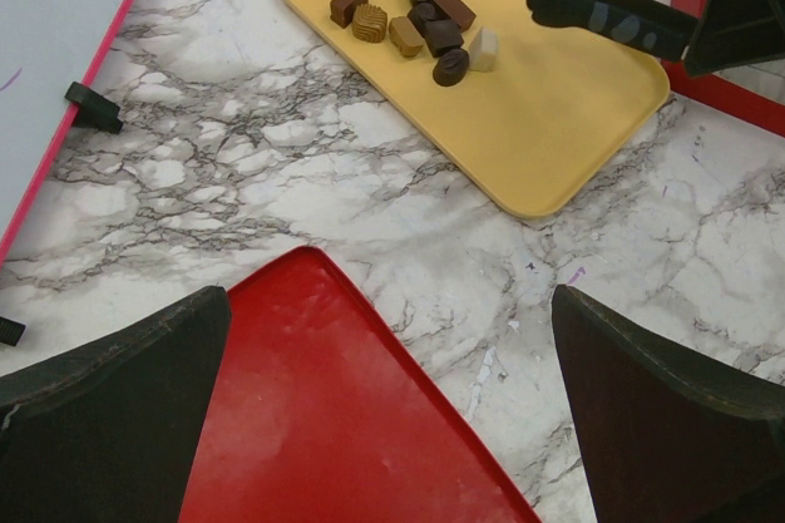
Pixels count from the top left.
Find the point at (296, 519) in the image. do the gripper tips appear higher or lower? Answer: higher
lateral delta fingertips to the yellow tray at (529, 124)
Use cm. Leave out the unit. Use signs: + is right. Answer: 10.4
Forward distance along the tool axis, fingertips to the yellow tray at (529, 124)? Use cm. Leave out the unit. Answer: 27.0
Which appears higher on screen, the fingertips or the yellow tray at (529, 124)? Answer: the yellow tray at (529, 124)
